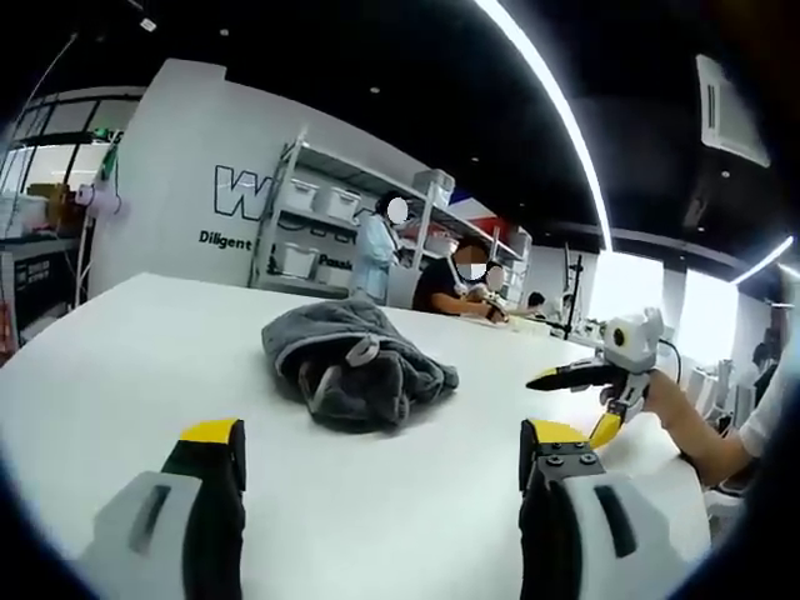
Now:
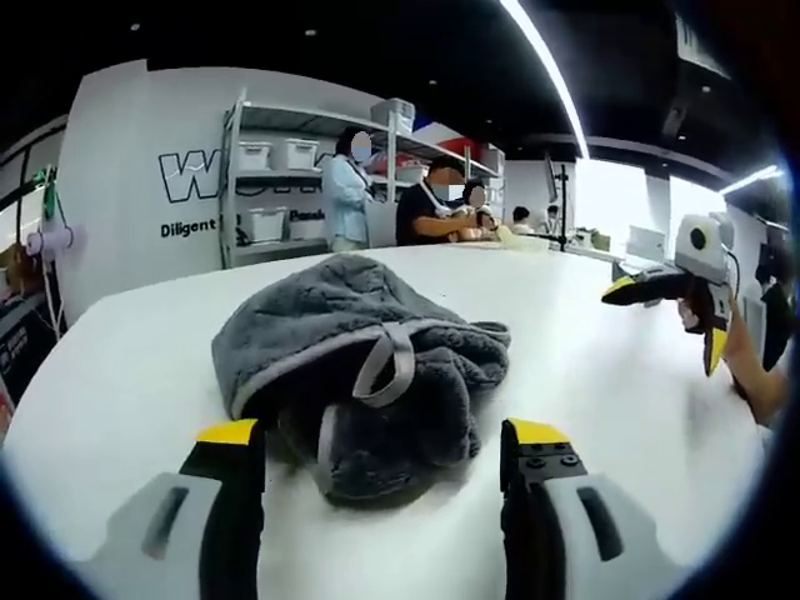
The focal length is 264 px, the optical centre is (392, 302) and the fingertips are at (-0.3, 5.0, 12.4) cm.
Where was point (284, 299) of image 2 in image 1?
[319, 312]
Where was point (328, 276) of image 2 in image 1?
[346, 307]
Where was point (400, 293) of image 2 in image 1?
[387, 329]
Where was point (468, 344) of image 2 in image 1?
[411, 356]
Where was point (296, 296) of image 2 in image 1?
[326, 312]
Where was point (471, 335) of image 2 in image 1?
[416, 354]
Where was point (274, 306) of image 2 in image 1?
[312, 314]
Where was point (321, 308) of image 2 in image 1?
[339, 320]
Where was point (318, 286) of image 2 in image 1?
[339, 310]
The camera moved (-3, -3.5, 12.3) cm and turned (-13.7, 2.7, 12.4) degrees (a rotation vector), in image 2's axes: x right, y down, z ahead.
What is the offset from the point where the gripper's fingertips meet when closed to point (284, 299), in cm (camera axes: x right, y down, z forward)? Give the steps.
Same point in image 1: (319, 312)
Lens distortion: small
Corrected for the turn = (319, 312) rotated by (13.7, -2.7, -12.4) degrees = (301, 266)
Parallax in y = 266 - 299 = -33 px
Pixels from centre = 266 - 302 = -36 px
Depth = (focal length * move down - pixels from centre * move ahead) / parallax = (264 * (-3.5) - (-36) * 12.3) / (-33) = (-924 - (-442.8)) / (-33) = -481.2 / (-33) = 14.6 cm
Right of the camera ~ -6.4 cm
Down from the camera ~ -0.2 cm
Offset = (right, down, depth) - fingertips = (-6.4, -0.2, 14.6) - (-0.3, 5.0, 12.4) = (-6.1, -5.2, 2.2) cm
Is that point where the fingertips would close? no
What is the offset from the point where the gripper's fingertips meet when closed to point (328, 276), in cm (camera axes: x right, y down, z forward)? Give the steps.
Same point in image 1: (346, 307)
Lens distortion: small
Corrected for the turn = (346, 307) rotated by (13.7, -2.7, -12.4) degrees = (327, 255)
Parallax in y = 255 - 276 = -21 px
Pixels from centre = 255 - 302 = -47 px
Depth = (focal length * move down - pixels from centre * move ahead) / parallax = (264 * (-3.5) - (-47) * 12.3) / (-21) = (-924 - (-578.1)) / (-21) = -345.9 / (-21) = 16.5 cm
Right of the camera = (x - centre x) * depth / focal length = (328 - 392) * 16.5 / 264 = -4.0 cm
Down from the camera = (y - centre y) * depth / focal length = (276 - 302) * 16.5 / 264 = -1.6 cm
Offset = (right, down, depth) - fingertips = (-4.0, -1.6, 16.5) - (-0.3, 5.0, 12.4) = (-3.7, -6.6, 4.1) cm
Is that point where the fingertips would close? no
